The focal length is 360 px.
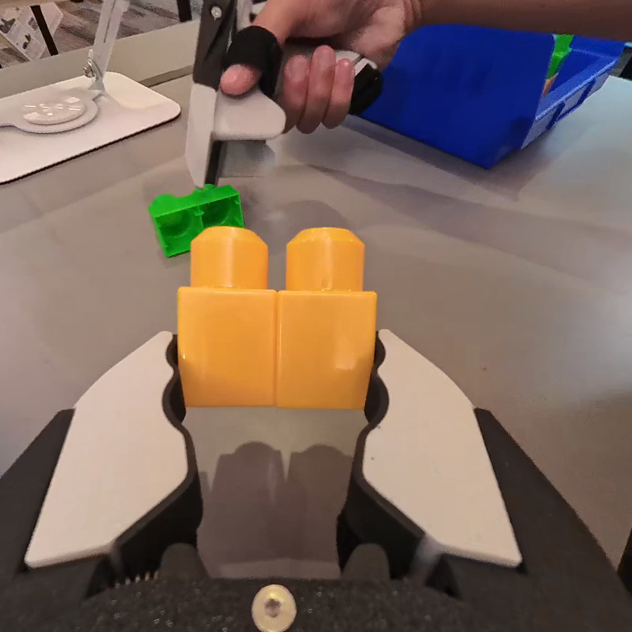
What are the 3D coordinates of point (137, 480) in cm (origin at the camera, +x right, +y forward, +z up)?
(-3.5, 6.4, -3.2)

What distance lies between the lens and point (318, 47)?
272 mm

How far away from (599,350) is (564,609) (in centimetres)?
23.9

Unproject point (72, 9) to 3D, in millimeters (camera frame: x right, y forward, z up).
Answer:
(-2060, 3150, 2523)

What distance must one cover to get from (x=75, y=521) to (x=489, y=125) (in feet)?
1.344

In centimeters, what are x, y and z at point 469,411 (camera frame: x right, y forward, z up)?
(3.7, 9.0, -2.4)

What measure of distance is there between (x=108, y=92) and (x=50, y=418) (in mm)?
421

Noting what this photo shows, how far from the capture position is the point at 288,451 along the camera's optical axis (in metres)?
0.179

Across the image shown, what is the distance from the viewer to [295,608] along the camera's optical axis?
1.76 inches

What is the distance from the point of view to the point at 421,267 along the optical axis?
28.3cm

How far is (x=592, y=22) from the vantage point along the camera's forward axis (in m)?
0.259

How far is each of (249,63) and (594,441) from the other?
28.7cm

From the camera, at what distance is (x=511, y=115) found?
0.343 meters

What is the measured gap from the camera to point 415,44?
362mm

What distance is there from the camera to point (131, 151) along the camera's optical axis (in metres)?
0.360

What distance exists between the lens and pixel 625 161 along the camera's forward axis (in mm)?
414

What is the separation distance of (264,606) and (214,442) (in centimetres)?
14.2

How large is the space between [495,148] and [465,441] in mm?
357

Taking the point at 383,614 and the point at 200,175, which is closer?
the point at 383,614
